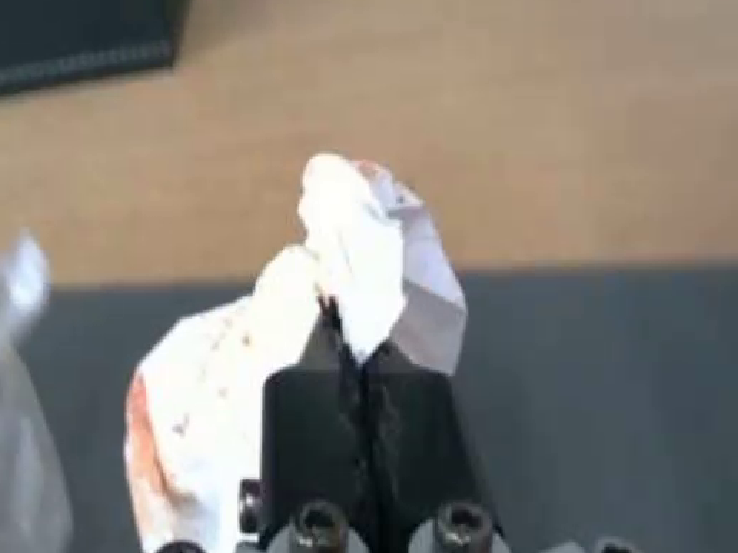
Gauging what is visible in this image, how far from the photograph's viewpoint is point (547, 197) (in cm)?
24.5

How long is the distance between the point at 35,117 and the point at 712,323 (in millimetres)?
272

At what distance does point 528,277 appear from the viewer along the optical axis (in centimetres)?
21.5

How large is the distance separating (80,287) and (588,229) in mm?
165

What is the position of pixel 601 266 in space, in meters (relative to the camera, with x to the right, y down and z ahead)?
(0.069, -0.002, 0.219)

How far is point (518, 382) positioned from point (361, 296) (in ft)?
0.214

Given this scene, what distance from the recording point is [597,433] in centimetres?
17.7

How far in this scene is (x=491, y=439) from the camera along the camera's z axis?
0.580 feet

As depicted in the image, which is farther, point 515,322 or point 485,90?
point 485,90

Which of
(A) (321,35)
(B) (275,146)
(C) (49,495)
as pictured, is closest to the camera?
(C) (49,495)

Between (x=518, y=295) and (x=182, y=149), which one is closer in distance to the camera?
(x=518, y=295)

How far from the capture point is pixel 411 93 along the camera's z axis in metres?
0.300

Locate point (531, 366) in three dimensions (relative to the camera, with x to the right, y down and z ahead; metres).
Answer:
(0.043, 0.019, 0.192)

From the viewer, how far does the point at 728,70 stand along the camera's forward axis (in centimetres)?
30.0

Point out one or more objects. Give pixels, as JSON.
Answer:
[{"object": "crumpled white tissue", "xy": [368, 253]}]

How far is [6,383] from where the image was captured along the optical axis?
133mm

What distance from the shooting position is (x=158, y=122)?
0.296 m

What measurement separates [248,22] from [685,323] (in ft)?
0.796
